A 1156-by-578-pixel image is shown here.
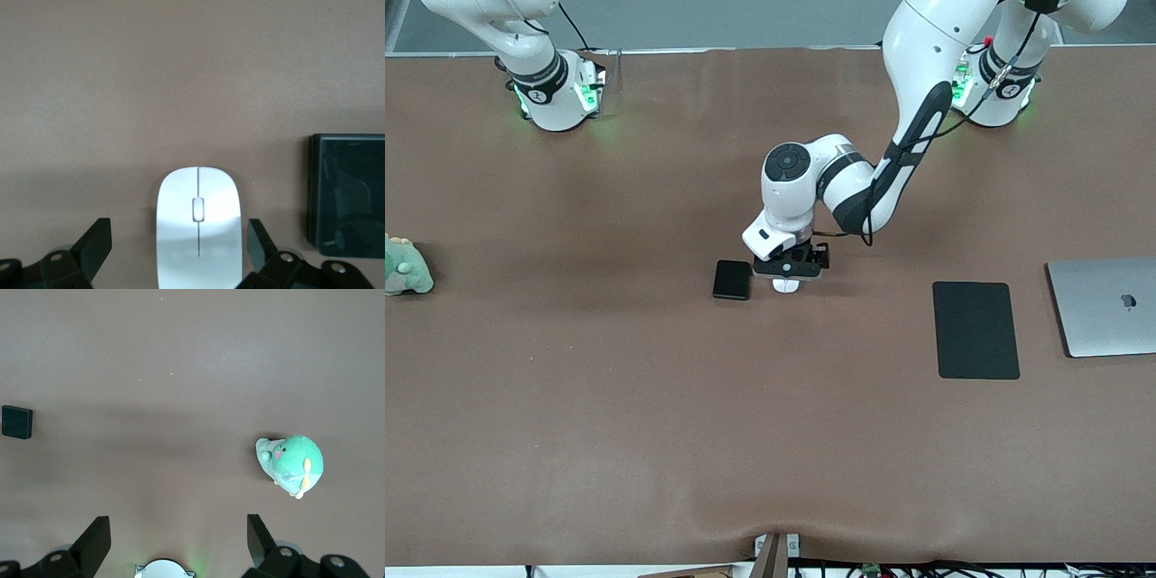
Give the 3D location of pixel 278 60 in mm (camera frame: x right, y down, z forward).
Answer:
(60, -62, 166)

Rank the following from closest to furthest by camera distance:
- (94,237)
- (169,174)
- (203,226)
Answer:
(94,237)
(203,226)
(169,174)

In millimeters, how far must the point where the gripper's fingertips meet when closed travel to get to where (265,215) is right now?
64

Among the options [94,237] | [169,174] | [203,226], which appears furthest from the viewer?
[169,174]

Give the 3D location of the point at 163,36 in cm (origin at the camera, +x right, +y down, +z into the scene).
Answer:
(-2.3, -8.1, 16.9)

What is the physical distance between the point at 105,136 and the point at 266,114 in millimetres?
120

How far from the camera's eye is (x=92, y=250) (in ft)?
0.411

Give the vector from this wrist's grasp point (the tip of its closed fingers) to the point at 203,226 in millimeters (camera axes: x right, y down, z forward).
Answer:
(16, -10, -11)

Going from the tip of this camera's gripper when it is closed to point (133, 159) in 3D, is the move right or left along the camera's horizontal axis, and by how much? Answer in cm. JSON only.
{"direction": "left", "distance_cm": 3.5}

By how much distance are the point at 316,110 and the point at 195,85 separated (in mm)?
88

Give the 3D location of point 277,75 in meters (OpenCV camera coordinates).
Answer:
(0.059, -0.051, 0.167)

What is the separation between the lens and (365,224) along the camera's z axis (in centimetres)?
15.4

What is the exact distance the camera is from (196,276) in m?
0.153

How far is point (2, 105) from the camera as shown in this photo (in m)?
0.178

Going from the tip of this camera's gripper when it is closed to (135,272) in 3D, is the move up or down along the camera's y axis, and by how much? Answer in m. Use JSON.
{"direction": "down", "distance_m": 0.034}

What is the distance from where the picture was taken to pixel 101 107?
0.174 m

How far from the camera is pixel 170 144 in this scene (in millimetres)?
173

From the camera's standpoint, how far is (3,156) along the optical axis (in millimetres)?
179

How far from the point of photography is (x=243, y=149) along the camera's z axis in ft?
0.558

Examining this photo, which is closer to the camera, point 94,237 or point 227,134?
point 94,237

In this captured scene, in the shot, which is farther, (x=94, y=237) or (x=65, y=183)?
(x=65, y=183)

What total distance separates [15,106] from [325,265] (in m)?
0.226

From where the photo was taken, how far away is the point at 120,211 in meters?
0.177

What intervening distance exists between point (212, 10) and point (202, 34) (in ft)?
0.061

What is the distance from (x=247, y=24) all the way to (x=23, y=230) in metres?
0.231

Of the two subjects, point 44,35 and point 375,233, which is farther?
point 44,35

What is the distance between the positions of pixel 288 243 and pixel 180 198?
88mm
